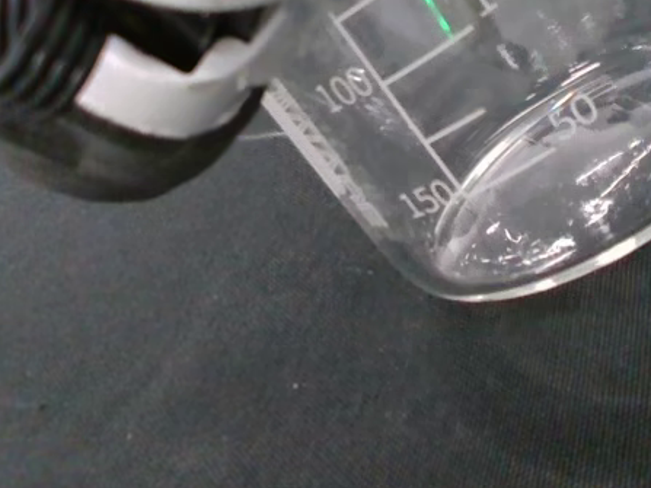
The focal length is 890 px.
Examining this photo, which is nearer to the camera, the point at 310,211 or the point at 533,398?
the point at 533,398

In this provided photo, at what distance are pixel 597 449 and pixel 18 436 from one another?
118mm

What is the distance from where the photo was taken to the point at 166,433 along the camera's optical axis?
0.16m

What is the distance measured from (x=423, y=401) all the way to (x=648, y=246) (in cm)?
4.2

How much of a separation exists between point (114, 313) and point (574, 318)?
0.344 feet

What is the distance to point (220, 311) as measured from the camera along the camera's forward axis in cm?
18.0

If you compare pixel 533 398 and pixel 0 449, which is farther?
pixel 0 449

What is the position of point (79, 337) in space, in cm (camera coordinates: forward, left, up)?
(19.8, 5.3, -2.0)

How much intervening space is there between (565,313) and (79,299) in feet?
0.39

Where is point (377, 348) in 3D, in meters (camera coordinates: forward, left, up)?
(0.151, -0.009, -0.018)

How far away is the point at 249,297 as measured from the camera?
178 mm

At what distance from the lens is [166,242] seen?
0.681 feet

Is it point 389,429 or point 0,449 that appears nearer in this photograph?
point 389,429

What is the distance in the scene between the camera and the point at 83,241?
227 millimetres

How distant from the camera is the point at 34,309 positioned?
0.707ft

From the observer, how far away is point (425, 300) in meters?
0.15

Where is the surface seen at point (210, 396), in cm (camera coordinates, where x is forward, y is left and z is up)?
(16.4, 2.1, -2.8)

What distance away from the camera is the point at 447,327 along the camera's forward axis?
146 mm

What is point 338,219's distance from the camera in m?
0.18

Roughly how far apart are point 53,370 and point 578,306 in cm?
11.4

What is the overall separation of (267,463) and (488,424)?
0.04 m
